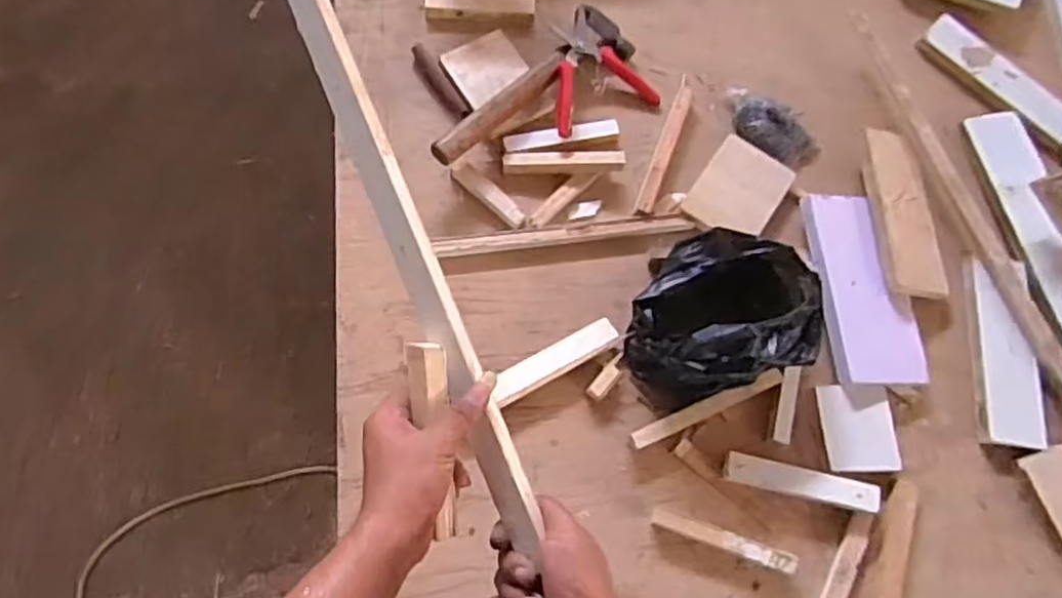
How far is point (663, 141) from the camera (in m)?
0.881
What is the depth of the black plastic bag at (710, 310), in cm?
77.8
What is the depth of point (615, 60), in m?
0.892
